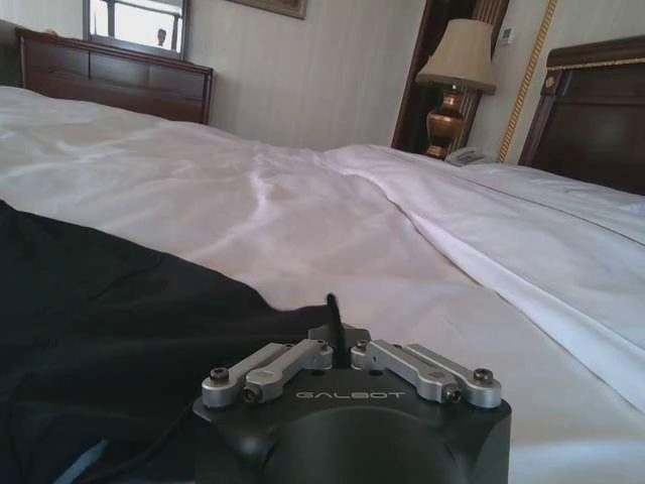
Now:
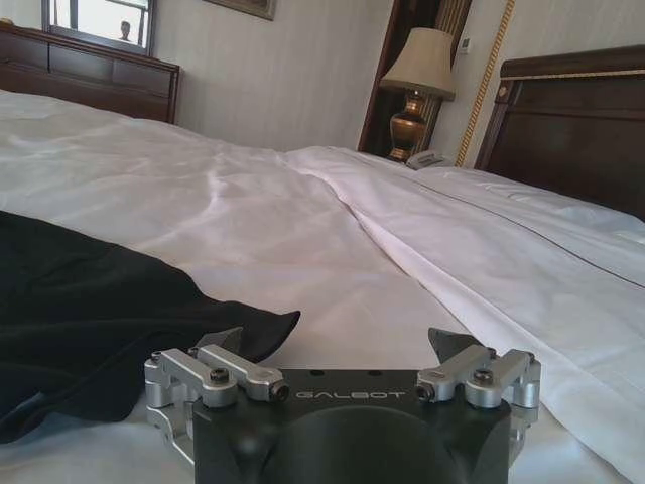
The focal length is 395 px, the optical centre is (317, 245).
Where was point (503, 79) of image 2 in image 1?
[550, 69]
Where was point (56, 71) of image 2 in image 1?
[96, 78]
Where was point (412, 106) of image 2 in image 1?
[450, 101]
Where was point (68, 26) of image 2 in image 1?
[106, 35]
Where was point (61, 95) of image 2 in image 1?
[101, 101]
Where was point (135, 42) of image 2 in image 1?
[169, 47]
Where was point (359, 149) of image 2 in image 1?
[394, 148]
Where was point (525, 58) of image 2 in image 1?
[575, 46]
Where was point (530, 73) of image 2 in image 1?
[581, 61]
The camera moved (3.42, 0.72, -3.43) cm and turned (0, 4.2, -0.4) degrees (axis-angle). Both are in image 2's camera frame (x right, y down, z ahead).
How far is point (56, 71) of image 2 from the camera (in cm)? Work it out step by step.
Same point in image 1: (96, 78)
Lens distortion: small
Corrected for the turn = (96, 78) rotated by (0, -4.2, 0.4) degrees = (58, 69)
Parallax in x = 58 - 56 = 2 px, too small to triangulate
Depth by eye ≈ 238.1 cm
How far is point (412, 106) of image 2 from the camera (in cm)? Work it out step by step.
Same point in image 1: (450, 101)
Lens distortion: small
Corrected for the turn = (450, 101) rotated by (0, -4.2, 0.4) degrees = (419, 105)
Parallax in x = 419 - 412 = 7 px, too small to triangulate
Depth by eye ≈ 221.9 cm
